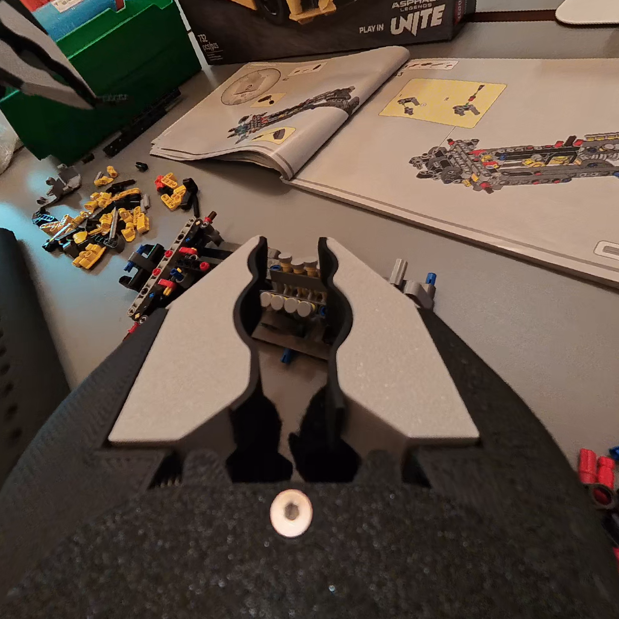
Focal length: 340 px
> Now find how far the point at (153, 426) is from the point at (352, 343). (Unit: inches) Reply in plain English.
approx 1.8 in
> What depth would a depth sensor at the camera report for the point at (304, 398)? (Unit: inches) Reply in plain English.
Somewhere near 7.4 in.
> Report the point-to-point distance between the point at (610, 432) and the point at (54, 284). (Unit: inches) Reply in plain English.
~16.1 in
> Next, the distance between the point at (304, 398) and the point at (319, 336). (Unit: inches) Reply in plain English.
Roughly 1.3 in.
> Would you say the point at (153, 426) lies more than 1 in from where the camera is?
yes
